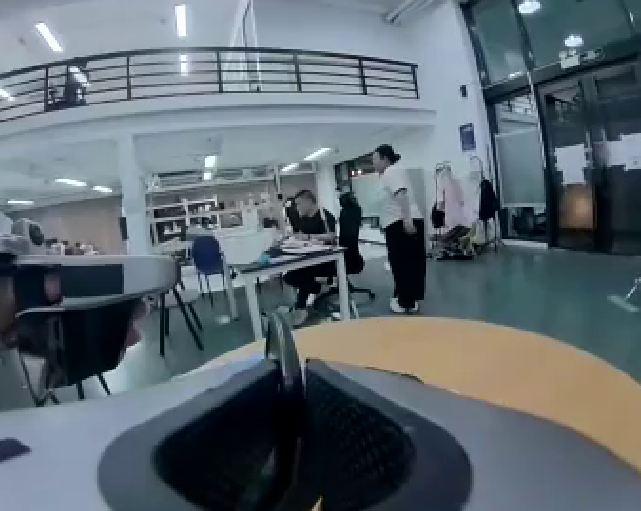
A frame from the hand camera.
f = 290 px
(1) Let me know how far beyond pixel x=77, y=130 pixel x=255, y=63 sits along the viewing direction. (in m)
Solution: 1.03
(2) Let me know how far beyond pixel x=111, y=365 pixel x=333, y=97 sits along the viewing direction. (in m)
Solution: 3.61
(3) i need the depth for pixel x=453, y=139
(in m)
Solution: 4.41
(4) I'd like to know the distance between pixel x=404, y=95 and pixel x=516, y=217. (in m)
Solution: 2.79
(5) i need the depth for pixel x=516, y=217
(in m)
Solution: 4.08
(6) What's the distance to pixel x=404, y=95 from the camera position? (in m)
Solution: 4.55
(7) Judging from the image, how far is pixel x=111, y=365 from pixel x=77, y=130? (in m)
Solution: 4.04
